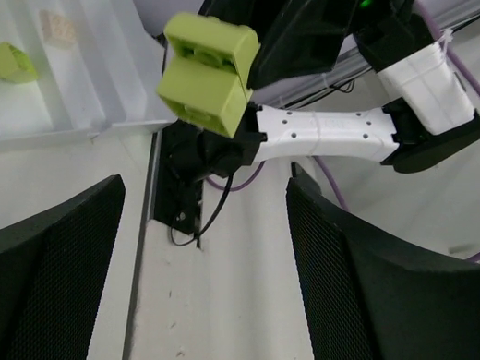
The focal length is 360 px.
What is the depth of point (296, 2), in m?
0.165
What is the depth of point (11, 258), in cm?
7.2
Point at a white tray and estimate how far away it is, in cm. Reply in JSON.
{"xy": [94, 87], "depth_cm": 47.3}
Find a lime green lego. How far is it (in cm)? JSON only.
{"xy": [203, 87], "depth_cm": 15.0}
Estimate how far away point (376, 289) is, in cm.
6.6
